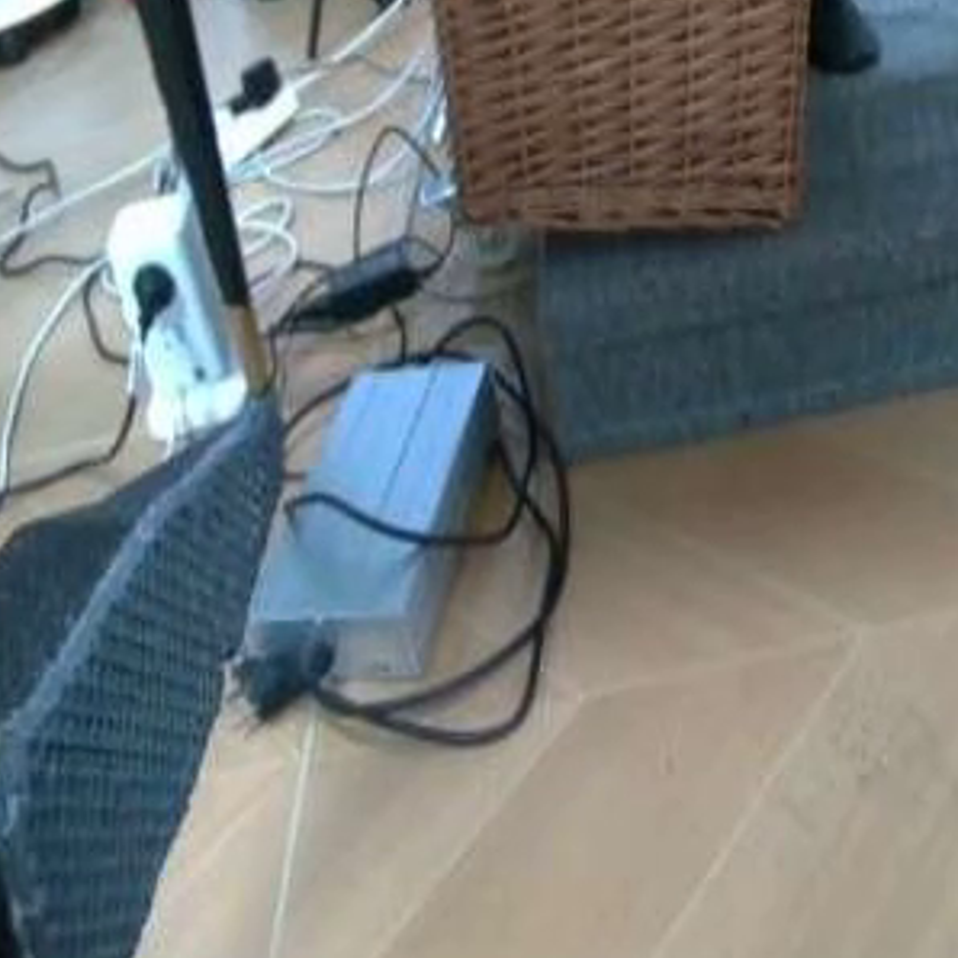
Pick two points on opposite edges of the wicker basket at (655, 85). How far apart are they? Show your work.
True size ~ 28.7 cm
Edges: (448, 85), (802, 85)
Apparent size = 802 - 448 = 354 px
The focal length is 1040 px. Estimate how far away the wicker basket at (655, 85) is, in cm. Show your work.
Distance = focal length * true size / apparent size = 1040 * 28.7 / 354 = 84.3 cm
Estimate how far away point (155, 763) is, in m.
0.091
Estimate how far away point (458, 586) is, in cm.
82.6
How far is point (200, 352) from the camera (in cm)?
103.4
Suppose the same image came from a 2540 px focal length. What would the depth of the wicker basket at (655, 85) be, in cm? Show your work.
Distance = focal length * true size / apparent size = 2540 * 28.7 / 354 = 205.9 cm
